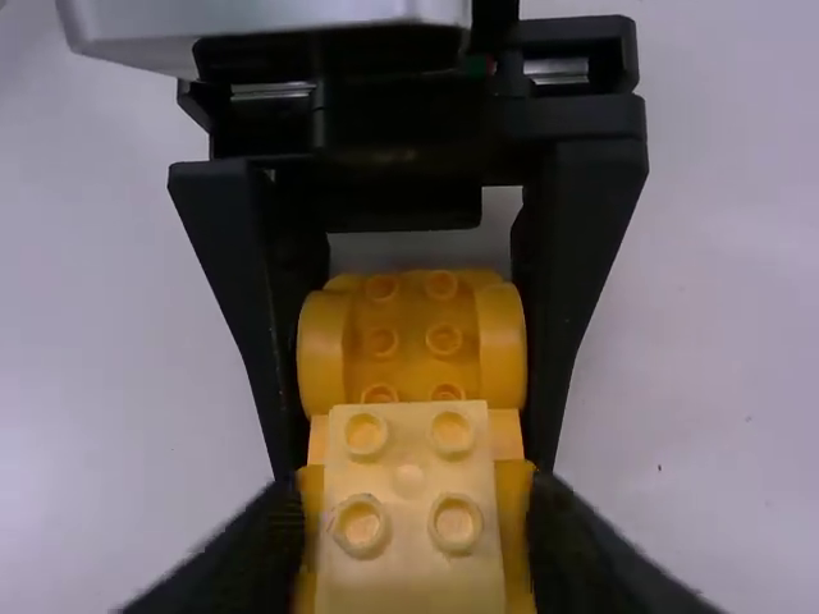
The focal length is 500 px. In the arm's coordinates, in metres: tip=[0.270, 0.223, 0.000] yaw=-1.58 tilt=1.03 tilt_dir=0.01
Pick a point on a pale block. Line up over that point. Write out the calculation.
Pale block: pixel (410, 480)
Spot straight below the gripper: (414, 496)
Error right in the image ≈ 0.000 m
Error up in the image ≈ 0.001 m
Image right, in the arm's axes = (cos(yaw), sin(yaw)) = (cos(-1.58), sin(-1.58)) = (-0.009, -1.000)
Image up, in the arm's axes = (-sin(yaw), cos(yaw)) = (1.000, -0.009)
Move = error right · image right + error up · image up = 0.000 · (-0.009, -1.000) + 0.001 · (1.000, -0.009) = (0.001, 0.000) m
New position = tip + move = (0.270, 0.223) + (0.001, 0.000) = (0.271, 0.223) m
Distance to move = √(0.001² + 0.000²) = 0.001 m
Lined up already (within 0.02 m)? 0.001 < 0.02, so yes
